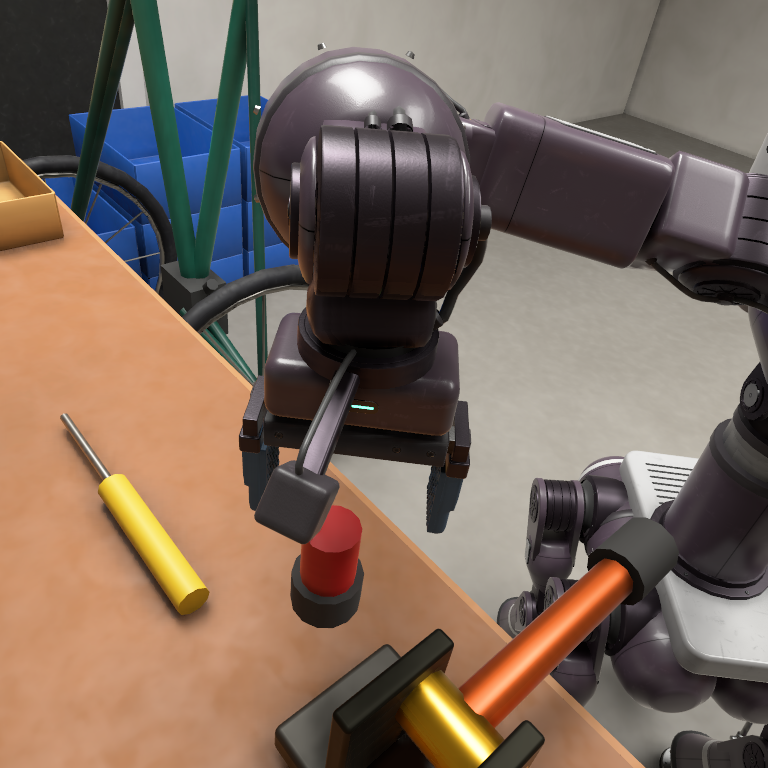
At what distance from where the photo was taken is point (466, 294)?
2.824 meters

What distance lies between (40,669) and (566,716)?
44.7 cm

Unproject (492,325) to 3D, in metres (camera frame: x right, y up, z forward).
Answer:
(0.443, 0.239, 2.652)

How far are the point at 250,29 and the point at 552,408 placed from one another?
1.522 meters

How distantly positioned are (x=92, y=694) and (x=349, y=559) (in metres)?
0.274

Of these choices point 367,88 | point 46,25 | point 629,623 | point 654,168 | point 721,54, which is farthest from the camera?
point 721,54

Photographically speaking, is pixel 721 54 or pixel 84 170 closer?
pixel 84 170

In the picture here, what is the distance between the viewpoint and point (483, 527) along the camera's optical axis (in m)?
1.822

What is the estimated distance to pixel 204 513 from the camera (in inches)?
26.95

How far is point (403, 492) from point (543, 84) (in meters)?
3.789

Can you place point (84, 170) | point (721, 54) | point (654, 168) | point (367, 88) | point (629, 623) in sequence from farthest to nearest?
1. point (721, 54)
2. point (84, 170)
3. point (629, 623)
4. point (654, 168)
5. point (367, 88)

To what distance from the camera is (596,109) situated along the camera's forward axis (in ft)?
17.089

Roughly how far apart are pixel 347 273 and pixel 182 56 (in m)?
3.041

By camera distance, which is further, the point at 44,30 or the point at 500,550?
the point at 44,30

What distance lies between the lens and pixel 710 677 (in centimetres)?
96.4

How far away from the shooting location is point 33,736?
1.643 ft

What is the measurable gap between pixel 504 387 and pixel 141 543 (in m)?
1.850

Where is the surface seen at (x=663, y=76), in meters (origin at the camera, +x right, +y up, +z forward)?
(2.229, 2.453, 5.181)

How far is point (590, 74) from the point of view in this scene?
4900 mm

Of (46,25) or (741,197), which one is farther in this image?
(46,25)

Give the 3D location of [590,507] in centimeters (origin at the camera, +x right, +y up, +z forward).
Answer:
(38.0, -22.7, 119.4)

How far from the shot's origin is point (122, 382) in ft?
2.725

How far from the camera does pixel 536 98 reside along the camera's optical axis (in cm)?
462.3
